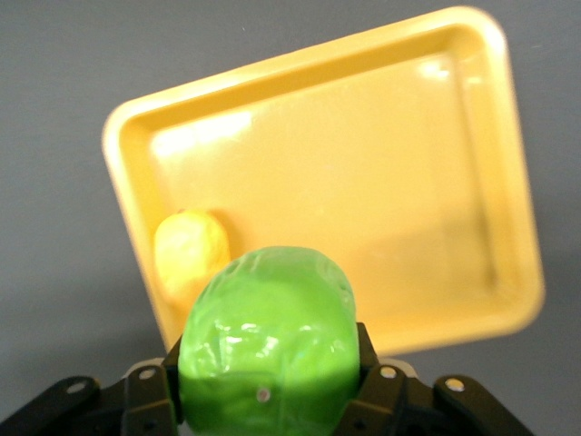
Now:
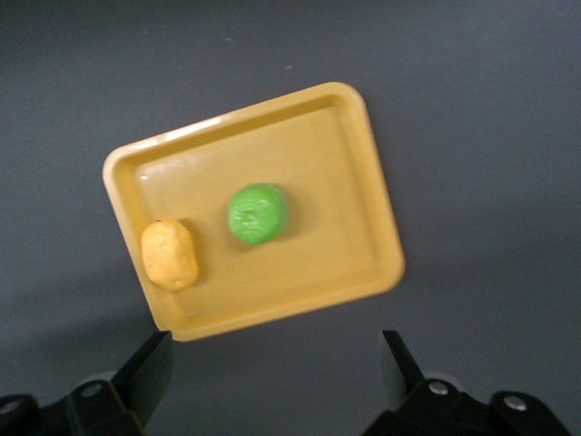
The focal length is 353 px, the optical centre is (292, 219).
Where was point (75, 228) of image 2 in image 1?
[67, 216]
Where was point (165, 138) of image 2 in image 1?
[194, 91]
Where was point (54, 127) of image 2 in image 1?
[41, 73]
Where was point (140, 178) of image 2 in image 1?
[157, 149]
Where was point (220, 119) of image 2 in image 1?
[276, 63]
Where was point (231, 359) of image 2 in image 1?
hidden
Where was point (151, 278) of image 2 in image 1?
[167, 293]
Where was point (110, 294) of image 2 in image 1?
[110, 309]
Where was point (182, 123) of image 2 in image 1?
[221, 70]
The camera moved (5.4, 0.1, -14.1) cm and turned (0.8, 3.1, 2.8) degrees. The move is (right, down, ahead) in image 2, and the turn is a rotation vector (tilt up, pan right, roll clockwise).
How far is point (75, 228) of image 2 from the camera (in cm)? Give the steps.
Same point in image 1: (67, 216)
Lens distortion: small
With the camera's turn undone = (67, 216) rotated by (-0.8, -3.1, -2.8) degrees = (39, 233)
Disparity in x = 39 - 75 = -36 px
Pixels from centre = 39 - 292 = -253 px
Depth = (focal length * move right - pixels from centre * move ahead) / disparity = (353 * 5.4 - (-253) * (-14.1)) / (-36) = (1906.2 - 3567.3) / (-36) = -1661.1 / (-36) = 46.1 cm
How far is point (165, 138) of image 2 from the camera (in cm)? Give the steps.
Same point in image 1: (194, 91)
Lens distortion: small
With the camera's turn undone = (194, 91) rotated by (-0.8, -3.1, -2.8) degrees = (167, 100)
Disparity in y = 100 - 138 = -38 px
Pixels from centre = 100 - 219 = -119 px
Depth = (focal length * move down - pixels from centre * move ahead) / disparity = (353 * 0.1 - (-119) * (-14.1)) / (-38) = (35.3 - 1677.9) / (-38) = -1642.6 / (-38) = 43.2 cm
